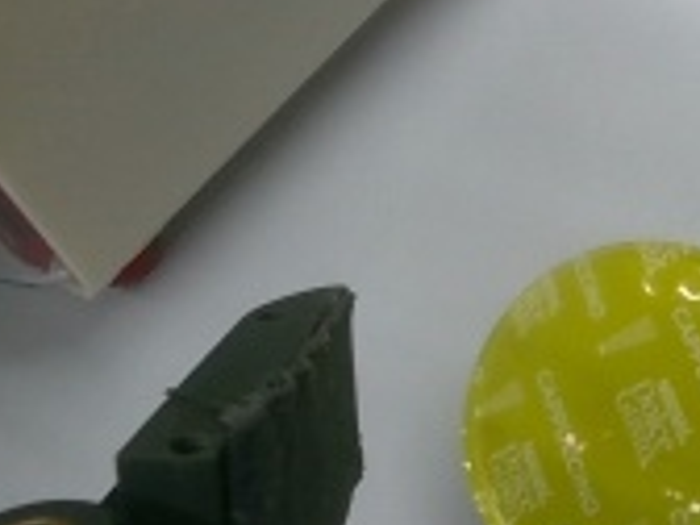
the yellow-lidded capsule at pixel 643,427 observed depth = 12 cm
the spot at pixel 564,510 observed depth = 12 cm
depth reading for the spot at pixel 510,43 = 22 cm
